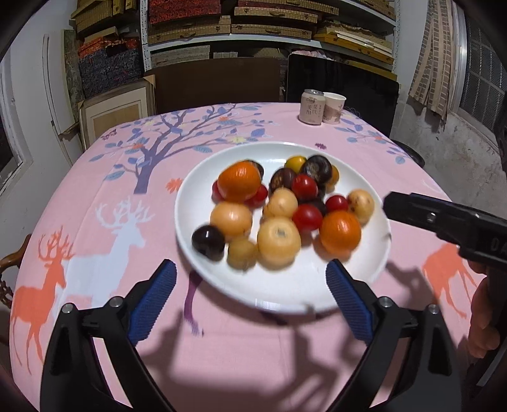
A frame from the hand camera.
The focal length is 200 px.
Which way, up or down in the image, would the pink deer-print cloth at (217, 354) have to slide to end up at the dark fruit at (208, 241)? up
When the white plate at (298, 288) is moved to the pink deer-print cloth at (217, 354), is the motion up or down in the image? down
Is the red tomato at (307, 218) wider than 6.7 cm across? Return a boolean. false
The red tomato at (307, 218) is where the dark fruit at (208, 241) has to end up. Which way does it move, left or right? right
I need the dark fruit at (208, 241) at the white plate at (298, 288). Do I move it left or right in the picture? right
Compared to the pink deer-print cloth at (217, 354), does the white plate at (298, 288) lie to the left or the right in this wrist-camera image? right
The white plate at (298, 288) stays where it is. Does the red tomato at (307, 218) need to move up or down in the image to get there? down
